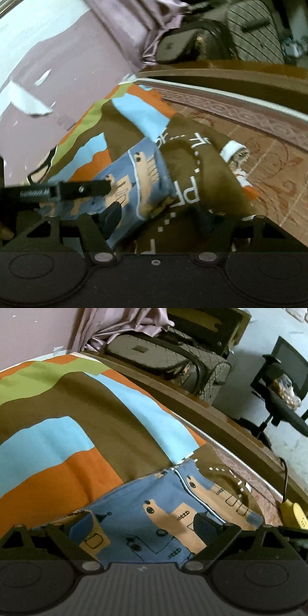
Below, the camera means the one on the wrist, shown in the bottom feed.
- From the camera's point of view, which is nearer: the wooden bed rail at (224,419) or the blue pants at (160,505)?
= blue pants
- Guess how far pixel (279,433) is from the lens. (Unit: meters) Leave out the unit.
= 1.470
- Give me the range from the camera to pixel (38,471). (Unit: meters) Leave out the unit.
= 0.143
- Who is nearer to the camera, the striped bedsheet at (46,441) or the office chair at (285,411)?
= striped bedsheet
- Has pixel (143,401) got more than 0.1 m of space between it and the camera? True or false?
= True
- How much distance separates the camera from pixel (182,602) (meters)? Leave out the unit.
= 0.038
